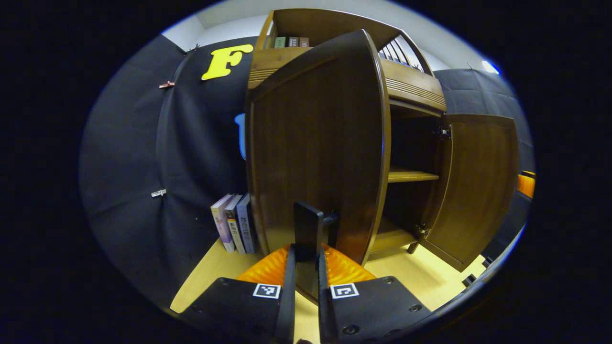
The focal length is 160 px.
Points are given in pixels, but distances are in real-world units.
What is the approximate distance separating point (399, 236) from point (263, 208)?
51.6 cm

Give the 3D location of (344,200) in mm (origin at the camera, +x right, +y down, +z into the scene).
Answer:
(36, 27, 134)

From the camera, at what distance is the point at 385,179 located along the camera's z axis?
105 mm

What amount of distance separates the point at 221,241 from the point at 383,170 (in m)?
0.75

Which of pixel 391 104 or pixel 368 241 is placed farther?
pixel 391 104

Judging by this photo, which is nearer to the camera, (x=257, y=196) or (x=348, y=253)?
(x=348, y=253)

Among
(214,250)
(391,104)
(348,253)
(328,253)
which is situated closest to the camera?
(328,253)

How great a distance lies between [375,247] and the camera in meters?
0.44

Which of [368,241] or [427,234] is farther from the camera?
[427,234]

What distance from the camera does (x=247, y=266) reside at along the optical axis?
17.38 inches

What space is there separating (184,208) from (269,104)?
0.90 m

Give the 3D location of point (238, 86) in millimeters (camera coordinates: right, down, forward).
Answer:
(-339, -512, 602)

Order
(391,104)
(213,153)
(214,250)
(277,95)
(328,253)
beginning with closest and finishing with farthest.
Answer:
(328,253)
(277,95)
(391,104)
(214,250)
(213,153)

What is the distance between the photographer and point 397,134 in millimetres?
563

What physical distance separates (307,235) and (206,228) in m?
0.98

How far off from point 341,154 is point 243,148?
0.67 metres

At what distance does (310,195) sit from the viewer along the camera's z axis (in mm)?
175

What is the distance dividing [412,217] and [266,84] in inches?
26.05

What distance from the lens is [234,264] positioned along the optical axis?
1.432 feet

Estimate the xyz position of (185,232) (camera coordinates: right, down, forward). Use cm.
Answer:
(-77.0, 42.1, 69.5)

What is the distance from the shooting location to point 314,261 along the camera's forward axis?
102 millimetres

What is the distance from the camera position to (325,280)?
0.07 metres

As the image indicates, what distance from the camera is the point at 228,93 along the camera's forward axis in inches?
23.82
